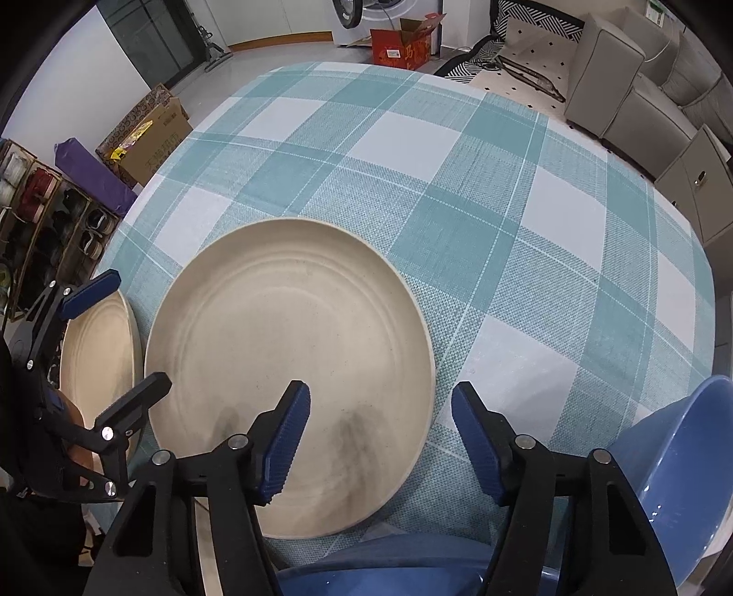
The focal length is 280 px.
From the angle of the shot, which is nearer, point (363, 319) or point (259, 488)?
point (259, 488)

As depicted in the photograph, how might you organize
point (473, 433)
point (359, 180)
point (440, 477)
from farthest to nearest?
point (359, 180) → point (440, 477) → point (473, 433)

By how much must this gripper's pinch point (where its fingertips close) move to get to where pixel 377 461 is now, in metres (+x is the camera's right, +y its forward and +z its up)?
(-0.002, 0.008, -0.041)

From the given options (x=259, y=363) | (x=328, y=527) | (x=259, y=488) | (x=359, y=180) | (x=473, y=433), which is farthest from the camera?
(x=359, y=180)

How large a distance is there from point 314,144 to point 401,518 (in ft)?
0.98

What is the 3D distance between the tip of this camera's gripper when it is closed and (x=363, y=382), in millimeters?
31

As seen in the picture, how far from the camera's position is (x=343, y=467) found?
14.3 cm

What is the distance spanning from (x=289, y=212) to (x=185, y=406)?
16.7 centimetres

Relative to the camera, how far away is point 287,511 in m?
0.13

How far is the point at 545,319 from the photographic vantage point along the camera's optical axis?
162 millimetres

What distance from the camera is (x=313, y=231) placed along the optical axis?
16.5 centimetres

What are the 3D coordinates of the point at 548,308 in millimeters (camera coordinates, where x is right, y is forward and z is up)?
(112, 163, 6)

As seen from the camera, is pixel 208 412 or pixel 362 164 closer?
pixel 208 412

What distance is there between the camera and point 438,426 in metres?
0.15

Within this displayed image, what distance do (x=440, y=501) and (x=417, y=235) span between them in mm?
172

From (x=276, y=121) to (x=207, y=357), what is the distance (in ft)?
0.81

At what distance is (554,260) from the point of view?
0.17m

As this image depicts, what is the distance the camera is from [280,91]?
9.90 inches

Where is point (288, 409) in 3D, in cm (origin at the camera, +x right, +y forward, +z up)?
(-3.2, 9.1, -3.2)

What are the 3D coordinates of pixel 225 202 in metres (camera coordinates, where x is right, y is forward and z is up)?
(-0.138, 0.209, 0.102)

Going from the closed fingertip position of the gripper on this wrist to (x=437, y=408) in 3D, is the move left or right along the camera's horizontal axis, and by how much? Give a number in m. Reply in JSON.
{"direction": "right", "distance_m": 0.032}

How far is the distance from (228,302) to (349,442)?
12.7cm

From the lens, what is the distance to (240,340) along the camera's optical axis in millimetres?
176

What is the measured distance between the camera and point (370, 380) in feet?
0.52

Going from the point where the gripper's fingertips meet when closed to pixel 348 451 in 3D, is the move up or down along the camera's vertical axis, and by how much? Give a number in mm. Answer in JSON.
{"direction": "down", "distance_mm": 40}

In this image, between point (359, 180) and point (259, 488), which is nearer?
point (259, 488)

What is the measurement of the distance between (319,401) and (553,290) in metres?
0.17
